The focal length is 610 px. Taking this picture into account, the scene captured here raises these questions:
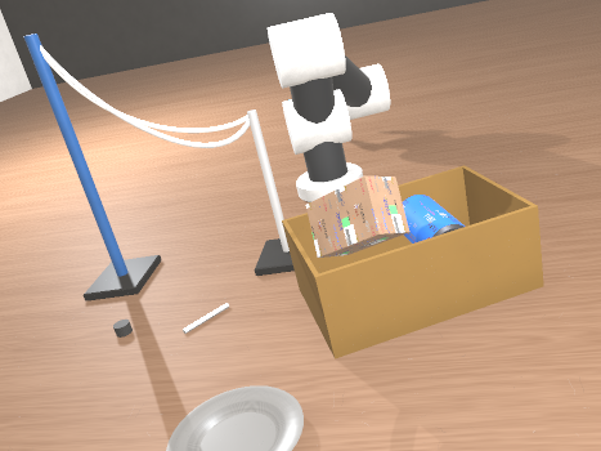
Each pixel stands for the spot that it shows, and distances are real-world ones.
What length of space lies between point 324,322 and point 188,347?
0.227 metres

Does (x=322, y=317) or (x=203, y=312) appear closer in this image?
(x=322, y=317)

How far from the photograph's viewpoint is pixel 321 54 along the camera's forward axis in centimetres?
107.3

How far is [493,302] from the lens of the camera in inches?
31.71

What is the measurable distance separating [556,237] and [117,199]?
3.598 ft

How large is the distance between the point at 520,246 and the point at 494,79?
123.4cm

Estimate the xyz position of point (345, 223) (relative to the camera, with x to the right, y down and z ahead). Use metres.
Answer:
(0.061, -0.003, 0.822)

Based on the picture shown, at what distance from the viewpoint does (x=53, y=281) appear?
120.5 centimetres

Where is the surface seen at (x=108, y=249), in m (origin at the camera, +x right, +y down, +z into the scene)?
(-0.337, 0.042, 1.099)

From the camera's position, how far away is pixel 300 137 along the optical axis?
3.987ft

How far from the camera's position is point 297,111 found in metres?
1.202

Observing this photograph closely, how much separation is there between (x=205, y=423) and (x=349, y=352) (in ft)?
0.641

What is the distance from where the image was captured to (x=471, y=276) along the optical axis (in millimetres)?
783

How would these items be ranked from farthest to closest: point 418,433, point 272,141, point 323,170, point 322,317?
point 272,141
point 323,170
point 322,317
point 418,433

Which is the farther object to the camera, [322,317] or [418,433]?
[322,317]

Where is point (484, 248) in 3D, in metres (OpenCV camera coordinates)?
(0.234, 0.029, 0.772)

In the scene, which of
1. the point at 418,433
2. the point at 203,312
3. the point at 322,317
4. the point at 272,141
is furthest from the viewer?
the point at 272,141

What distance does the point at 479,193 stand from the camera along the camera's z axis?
91.4cm

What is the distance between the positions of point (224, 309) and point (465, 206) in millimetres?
412

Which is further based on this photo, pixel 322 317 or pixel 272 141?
pixel 272 141

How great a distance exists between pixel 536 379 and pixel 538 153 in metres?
0.704

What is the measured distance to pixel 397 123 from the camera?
167.4cm

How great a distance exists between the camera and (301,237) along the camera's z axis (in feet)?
3.029
